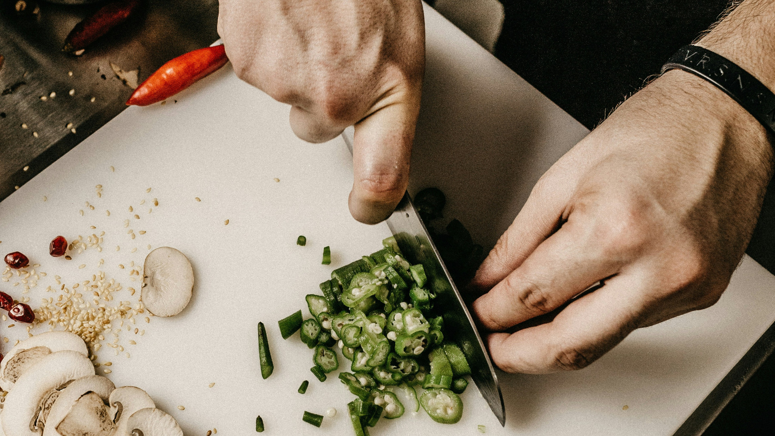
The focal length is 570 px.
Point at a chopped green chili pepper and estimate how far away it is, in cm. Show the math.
Location: (264, 352)
Endpoints: (260, 323), (267, 376)
Apparent span = sqrt((267 - 260)**2 + (376 - 323)**2) = 53 px
True span ~ 2.8 cm
Distance = focal length * true span / apparent span = 570 * 2.8 / 53 = 30.1 cm
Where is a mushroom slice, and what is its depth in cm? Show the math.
Location: (166, 281)
Endpoints: (165, 316), (168, 247)
Apparent span = sqrt((168 - 165)**2 + (316 - 247)**2) = 69 px
True span ~ 3.6 cm
Distance = focal length * true span / apparent span = 570 * 3.6 / 69 = 29.7 cm
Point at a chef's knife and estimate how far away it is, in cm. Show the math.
Location: (444, 297)
Endpoints: (348, 129), (504, 423)
Apparent span = sqrt((504 - 348)**2 + (423 - 129)**2) = 333 px
True span ~ 15.8 cm
Distance = focal length * true span / apparent span = 570 * 15.8 / 333 = 27.0 cm
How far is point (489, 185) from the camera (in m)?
0.314
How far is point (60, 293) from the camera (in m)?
0.309
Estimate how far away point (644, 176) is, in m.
0.206
